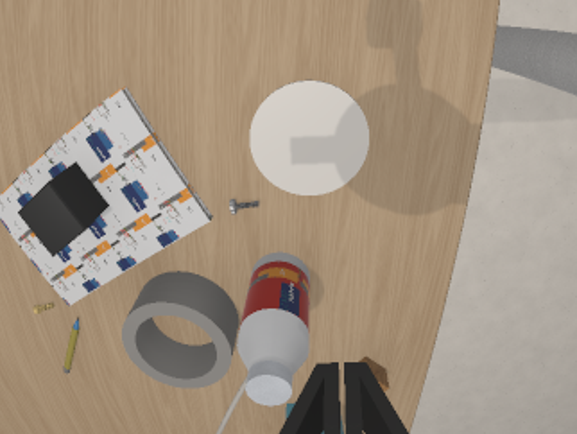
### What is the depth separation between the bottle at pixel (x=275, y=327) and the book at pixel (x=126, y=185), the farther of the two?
0.057 metres.

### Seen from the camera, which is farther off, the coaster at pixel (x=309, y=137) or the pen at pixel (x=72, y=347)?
The pen.

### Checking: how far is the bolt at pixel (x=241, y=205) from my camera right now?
0.350 metres.

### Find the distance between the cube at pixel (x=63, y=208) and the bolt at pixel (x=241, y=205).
0.141 metres.

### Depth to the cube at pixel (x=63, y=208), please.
0.304 metres.

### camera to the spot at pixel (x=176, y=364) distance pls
0.399 metres.

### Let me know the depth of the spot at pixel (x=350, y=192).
0.349 metres.

